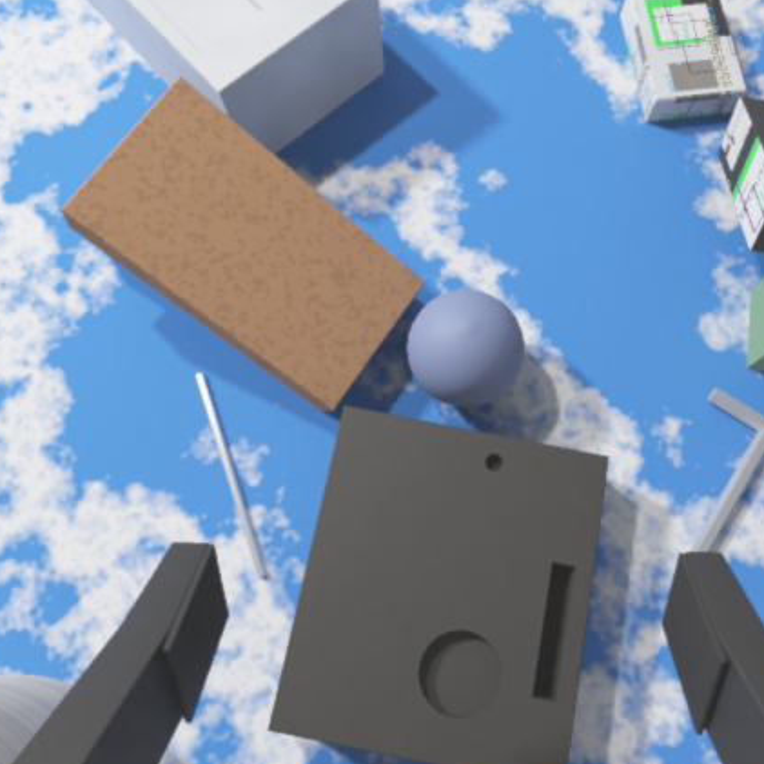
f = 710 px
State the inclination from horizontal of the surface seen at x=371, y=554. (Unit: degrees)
Around 0 deg
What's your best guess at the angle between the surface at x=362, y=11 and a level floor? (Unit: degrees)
Around 90 deg
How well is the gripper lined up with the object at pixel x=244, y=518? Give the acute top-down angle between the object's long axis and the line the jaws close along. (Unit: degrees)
Around 68 deg
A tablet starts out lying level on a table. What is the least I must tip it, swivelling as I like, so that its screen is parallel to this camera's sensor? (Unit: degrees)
Around 17 deg
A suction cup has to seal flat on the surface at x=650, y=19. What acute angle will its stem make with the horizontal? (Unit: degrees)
Around 90 deg
